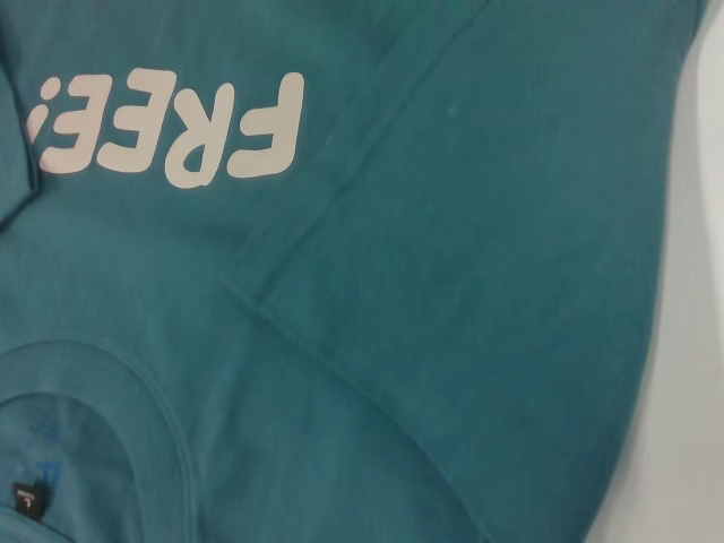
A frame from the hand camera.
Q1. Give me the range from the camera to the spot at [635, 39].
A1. approximately 249 mm

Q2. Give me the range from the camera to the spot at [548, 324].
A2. approximately 233 mm

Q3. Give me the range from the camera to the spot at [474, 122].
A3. approximately 266 mm

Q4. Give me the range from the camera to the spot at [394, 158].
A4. approximately 276 mm

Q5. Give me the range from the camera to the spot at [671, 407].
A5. approximately 215 mm

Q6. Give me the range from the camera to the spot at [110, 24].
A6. approximately 374 mm

